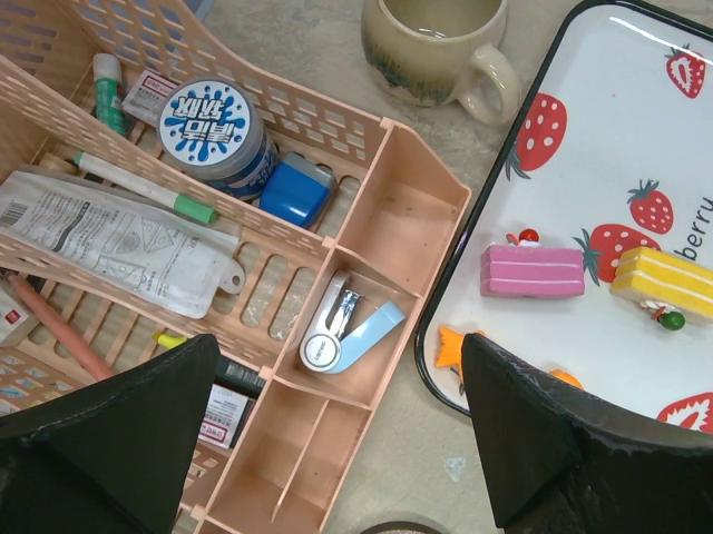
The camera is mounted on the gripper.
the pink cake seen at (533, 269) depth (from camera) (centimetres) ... 29.9
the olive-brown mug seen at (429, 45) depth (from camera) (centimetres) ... 26.8
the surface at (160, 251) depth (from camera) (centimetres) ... 30.7
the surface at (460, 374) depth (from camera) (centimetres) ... 30.5
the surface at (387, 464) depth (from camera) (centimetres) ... 31.0
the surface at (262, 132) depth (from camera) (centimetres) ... 29.0
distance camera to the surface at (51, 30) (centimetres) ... 30.6
